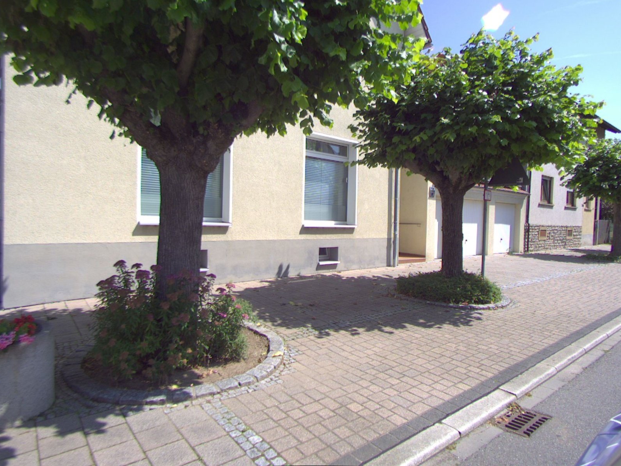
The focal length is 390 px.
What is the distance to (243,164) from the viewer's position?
8.05 meters

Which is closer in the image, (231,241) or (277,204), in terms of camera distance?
(231,241)

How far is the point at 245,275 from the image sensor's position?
8.14 meters

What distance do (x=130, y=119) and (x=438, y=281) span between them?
5770 millimetres

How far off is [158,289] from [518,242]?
52.2 feet

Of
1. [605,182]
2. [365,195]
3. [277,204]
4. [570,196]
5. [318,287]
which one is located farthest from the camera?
[570,196]

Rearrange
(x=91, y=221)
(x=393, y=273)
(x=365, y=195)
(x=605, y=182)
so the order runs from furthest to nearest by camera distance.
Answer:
(x=605, y=182) → (x=365, y=195) → (x=393, y=273) → (x=91, y=221)

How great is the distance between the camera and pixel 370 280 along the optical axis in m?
8.70

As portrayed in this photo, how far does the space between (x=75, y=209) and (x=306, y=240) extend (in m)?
4.76

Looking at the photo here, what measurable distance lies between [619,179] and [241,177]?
14.7 meters

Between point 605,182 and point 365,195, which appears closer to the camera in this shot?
point 365,195

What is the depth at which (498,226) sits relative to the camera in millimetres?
16287

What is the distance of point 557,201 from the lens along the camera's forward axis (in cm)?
1948

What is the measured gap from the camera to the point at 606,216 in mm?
27453

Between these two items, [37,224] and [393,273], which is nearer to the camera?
[37,224]

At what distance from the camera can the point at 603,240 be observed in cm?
2520

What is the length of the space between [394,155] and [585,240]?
21.7 m

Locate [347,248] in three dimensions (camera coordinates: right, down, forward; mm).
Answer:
(980, 382, 10059)

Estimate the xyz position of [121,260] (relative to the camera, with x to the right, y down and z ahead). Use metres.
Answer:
(-1.81, 0.26, 3.71)

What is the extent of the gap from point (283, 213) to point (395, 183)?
4009mm

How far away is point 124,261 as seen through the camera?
3.70 meters

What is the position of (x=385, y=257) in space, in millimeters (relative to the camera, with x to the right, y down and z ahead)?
(2159, 667, 11013)

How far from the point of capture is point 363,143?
6898mm
